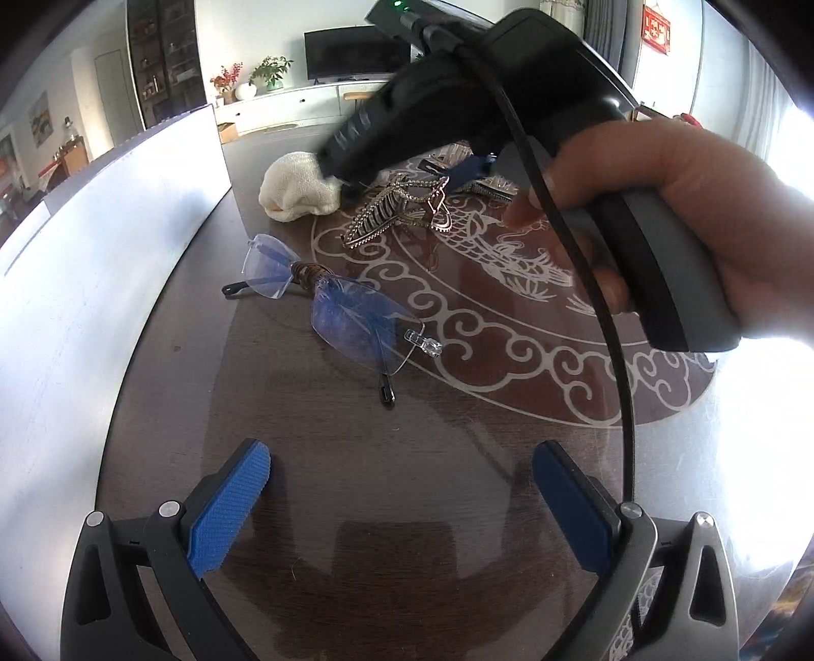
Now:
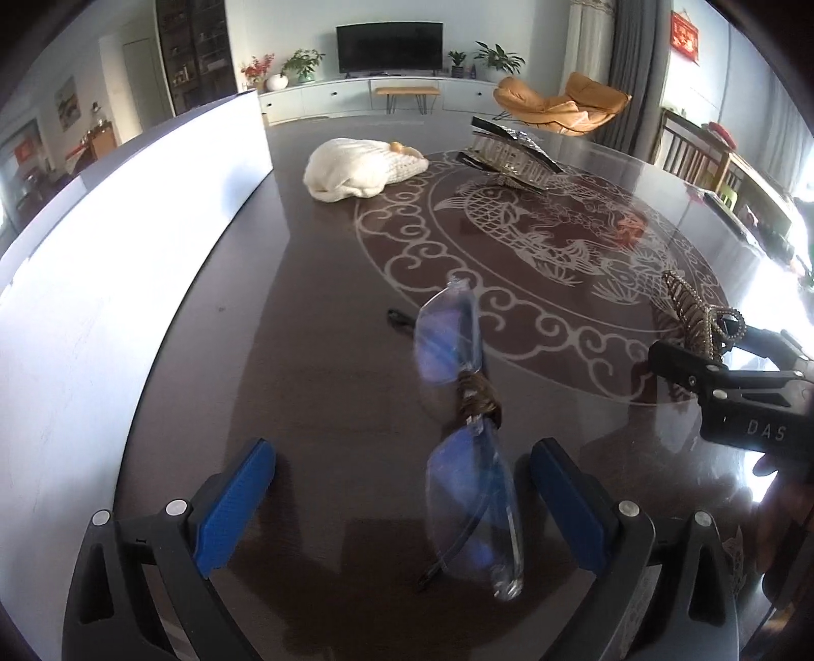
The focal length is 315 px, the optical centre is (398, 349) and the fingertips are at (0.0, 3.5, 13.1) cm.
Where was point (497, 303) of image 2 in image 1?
[463, 328]
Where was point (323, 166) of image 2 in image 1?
[277, 184]
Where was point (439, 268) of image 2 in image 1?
[400, 292]
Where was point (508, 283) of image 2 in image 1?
[475, 304]
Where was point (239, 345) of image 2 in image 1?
[205, 373]
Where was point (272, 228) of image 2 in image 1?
[230, 253]
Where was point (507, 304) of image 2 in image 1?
[474, 329]
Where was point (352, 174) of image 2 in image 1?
[307, 191]
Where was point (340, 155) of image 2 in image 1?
[293, 171]
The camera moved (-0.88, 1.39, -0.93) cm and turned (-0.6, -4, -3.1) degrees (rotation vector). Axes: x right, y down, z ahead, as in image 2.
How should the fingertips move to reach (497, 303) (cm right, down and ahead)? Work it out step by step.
Same point in image 1: (463, 328)
Lens distortion: small
Corrected for the turn = (463, 328) rotated by (0.6, 4, 3.1) degrees = (488, 329)
Shift in y = 329 - 303 = 26 px
Pixels from centre = 329 - 349 = -20 px
Depth = (focal length * move down - pixels from centre * move ahead) / shift = (315 * 1.39 - (-20) * (-0.93)) / 26 = (437.85 - 18.6) / 26 = 419.25 / 26 = 16.1 cm
Right of the camera ≈ 5.3 cm
Down from the camera ≈ -2.5 cm
From the fingertips = (right, down, depth) - fingertips = (5.3, -2.5, 16.1) - (0.0, 3.5, 13.1) = (5.3, -6.0, 3.0) cm
Between the fingers? no
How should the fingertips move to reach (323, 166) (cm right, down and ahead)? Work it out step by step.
Same point in image 1: (277, 184)
Lens distortion: too large to triangulate
Estimated depth ≈ 20.1 cm
Right of the camera ≈ -5.6 cm
Down from the camera ≈ -13.6 cm
From the fingertips = (right, down, depth) - fingertips = (-5.6, -13.6, 20.1) - (0.0, 3.5, 13.1) = (-5.6, -17.1, 7.0) cm
Between the fingers? no
